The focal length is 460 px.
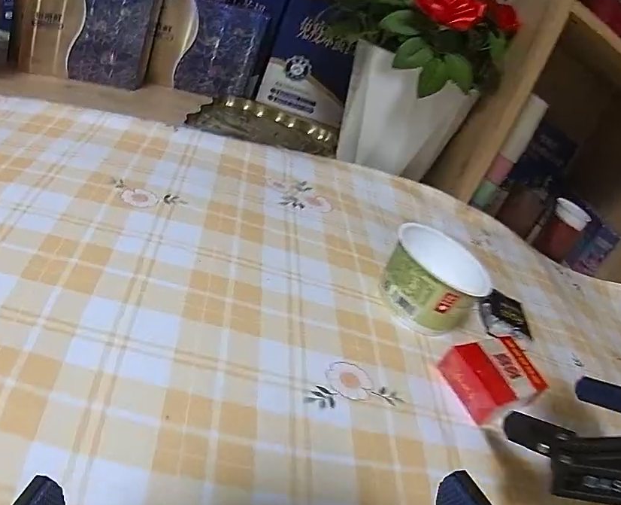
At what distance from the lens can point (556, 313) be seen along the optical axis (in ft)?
1.688

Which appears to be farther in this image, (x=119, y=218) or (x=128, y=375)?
(x=119, y=218)

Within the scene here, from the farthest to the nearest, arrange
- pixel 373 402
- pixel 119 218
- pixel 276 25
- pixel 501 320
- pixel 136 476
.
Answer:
pixel 276 25, pixel 501 320, pixel 119 218, pixel 373 402, pixel 136 476

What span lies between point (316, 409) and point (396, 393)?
6.4 cm

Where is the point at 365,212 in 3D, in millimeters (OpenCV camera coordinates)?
(59, -44, 495)

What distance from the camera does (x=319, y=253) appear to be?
38.8 cm

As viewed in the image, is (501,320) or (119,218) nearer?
(119,218)

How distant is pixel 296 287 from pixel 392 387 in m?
0.100

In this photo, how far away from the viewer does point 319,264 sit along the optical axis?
0.374m

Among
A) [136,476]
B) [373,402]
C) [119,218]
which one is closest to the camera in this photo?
[136,476]

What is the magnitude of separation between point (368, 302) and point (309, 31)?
0.556 metres

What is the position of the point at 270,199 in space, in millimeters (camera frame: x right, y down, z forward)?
(-37, -50, 436)

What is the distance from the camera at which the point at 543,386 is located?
1.080ft

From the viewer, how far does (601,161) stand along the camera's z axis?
857 mm

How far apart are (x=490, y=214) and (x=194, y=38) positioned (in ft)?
1.802

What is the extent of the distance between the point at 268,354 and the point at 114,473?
12.0cm

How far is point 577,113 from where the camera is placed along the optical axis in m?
0.868

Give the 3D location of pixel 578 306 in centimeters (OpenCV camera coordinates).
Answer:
(39.5, 5.9, 59.6)

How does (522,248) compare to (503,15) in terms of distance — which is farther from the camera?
(522,248)

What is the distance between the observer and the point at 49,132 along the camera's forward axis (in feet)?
1.313

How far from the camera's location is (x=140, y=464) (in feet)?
0.593

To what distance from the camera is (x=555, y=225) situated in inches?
27.67

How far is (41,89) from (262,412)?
59.6 centimetres
